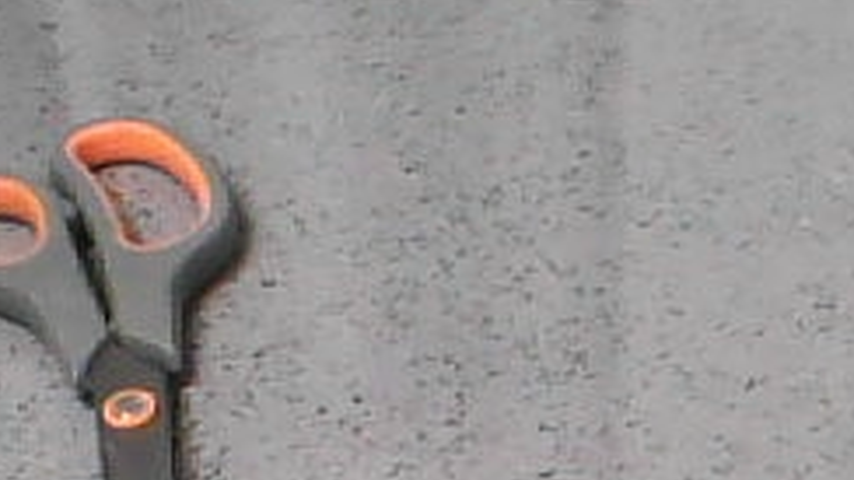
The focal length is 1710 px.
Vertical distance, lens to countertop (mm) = 209
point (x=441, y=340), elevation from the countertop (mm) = 0
